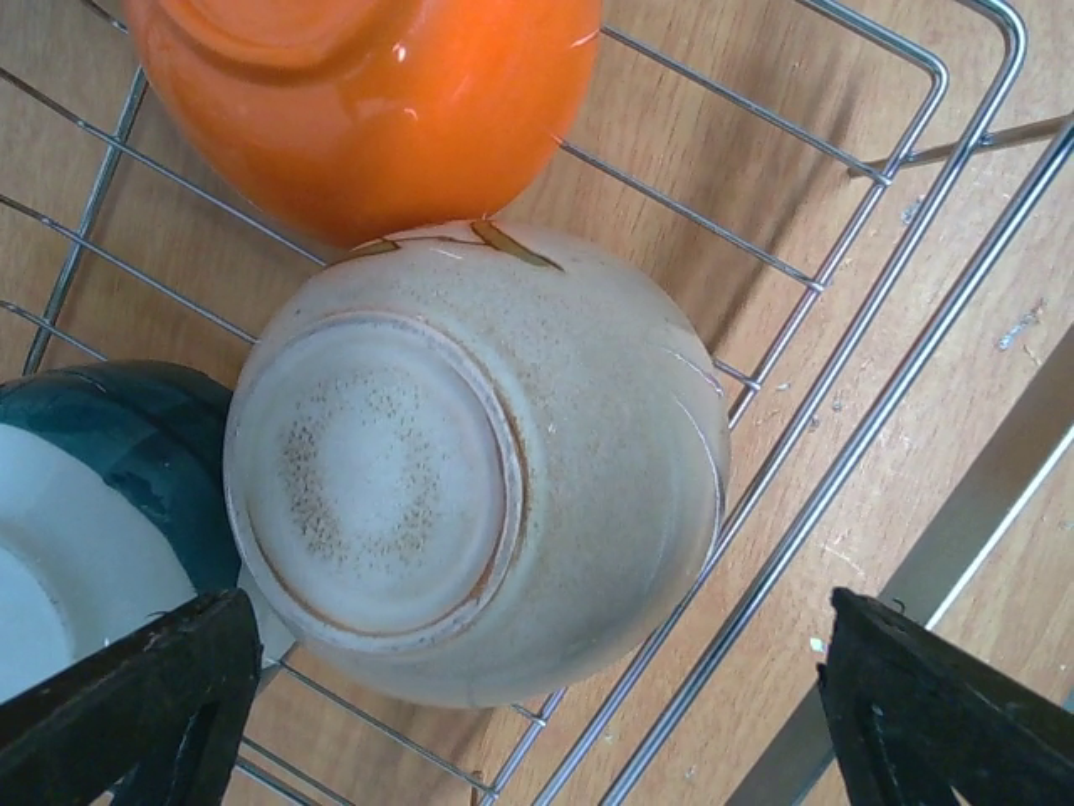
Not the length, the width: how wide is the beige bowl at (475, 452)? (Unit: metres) The real-world width of the beige bowl at (475, 452) is close to 0.098 metres.
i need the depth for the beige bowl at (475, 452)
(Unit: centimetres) The camera sees the beige bowl at (475, 452) at a depth of 10.7 centimetres.
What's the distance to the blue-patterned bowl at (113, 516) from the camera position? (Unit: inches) In camera coordinates, the blue-patterned bowl at (113, 516) has a depth of 5.6 inches.
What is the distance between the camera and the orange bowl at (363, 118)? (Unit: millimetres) The orange bowl at (363, 118) has a depth from the camera of 133 millimetres.
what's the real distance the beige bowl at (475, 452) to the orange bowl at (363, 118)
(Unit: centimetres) As the crow flies, the beige bowl at (475, 452) to the orange bowl at (363, 118) is 7.5 centimetres.
